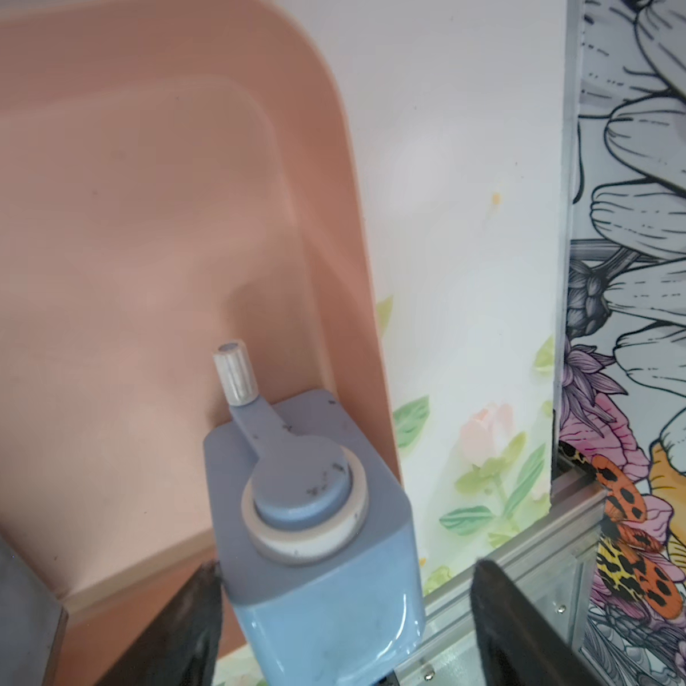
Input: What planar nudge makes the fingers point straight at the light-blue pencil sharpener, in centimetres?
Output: Left: 1.0 cm and up: 0.7 cm
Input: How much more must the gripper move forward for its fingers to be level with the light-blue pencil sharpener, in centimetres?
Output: Approx. 0.9 cm
